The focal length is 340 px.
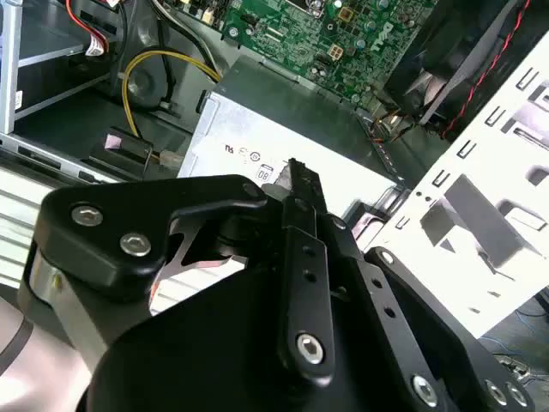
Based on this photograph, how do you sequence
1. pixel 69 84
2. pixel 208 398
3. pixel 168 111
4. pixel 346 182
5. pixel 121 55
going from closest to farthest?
pixel 208 398 → pixel 346 182 → pixel 69 84 → pixel 121 55 → pixel 168 111

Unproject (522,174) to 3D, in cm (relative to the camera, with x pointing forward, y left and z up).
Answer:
(37.8, -28.1, 3.2)

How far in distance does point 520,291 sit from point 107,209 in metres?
0.578

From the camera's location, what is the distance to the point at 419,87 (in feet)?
0.788

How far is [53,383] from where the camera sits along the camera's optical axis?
1.258ft

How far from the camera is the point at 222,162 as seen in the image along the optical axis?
8.74 inches

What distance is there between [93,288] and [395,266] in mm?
90

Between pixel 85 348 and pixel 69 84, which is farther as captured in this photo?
pixel 69 84

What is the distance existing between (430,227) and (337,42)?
240mm

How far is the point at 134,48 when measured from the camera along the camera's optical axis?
32.5cm

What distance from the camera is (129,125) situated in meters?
0.321

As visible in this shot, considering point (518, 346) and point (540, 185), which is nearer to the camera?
point (540, 185)

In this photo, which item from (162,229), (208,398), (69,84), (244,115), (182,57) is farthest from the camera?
(182,57)

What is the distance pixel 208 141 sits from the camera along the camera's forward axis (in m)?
0.215

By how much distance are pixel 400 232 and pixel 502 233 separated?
0.126 metres

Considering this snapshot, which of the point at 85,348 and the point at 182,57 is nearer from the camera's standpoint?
the point at 85,348

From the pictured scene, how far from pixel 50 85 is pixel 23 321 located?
0.334m

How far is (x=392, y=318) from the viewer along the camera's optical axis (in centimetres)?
7.9

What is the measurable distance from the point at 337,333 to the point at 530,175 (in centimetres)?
41.0

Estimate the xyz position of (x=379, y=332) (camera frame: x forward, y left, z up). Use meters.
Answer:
(0.074, -0.023, -0.028)

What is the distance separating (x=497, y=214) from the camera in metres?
0.307

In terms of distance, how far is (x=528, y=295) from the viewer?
48.7 cm

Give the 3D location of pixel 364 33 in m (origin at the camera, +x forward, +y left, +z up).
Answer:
(0.304, -0.082, 0.153)
